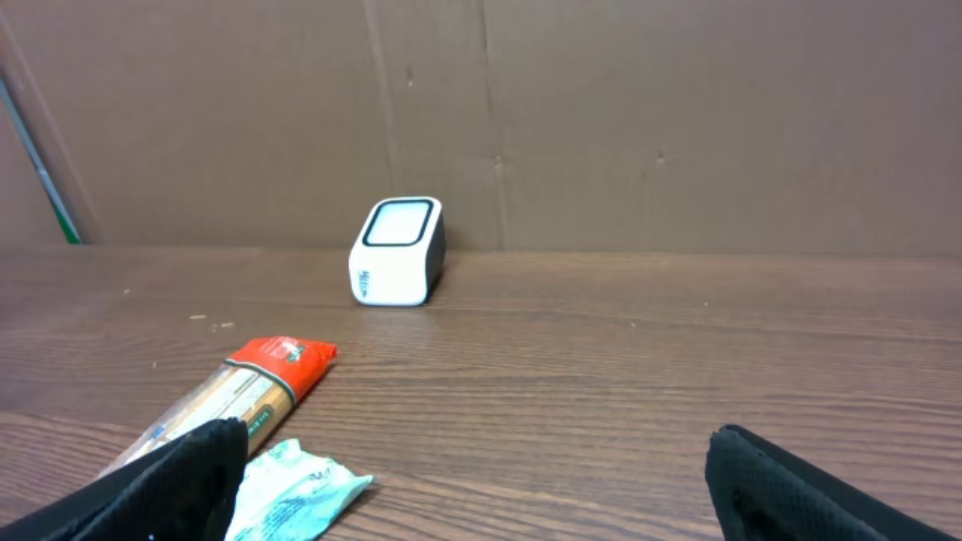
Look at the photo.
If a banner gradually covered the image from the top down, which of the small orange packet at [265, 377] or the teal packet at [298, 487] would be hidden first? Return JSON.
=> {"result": "the small orange packet"}
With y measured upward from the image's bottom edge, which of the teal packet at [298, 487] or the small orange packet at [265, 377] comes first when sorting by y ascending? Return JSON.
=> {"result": "the teal packet"}
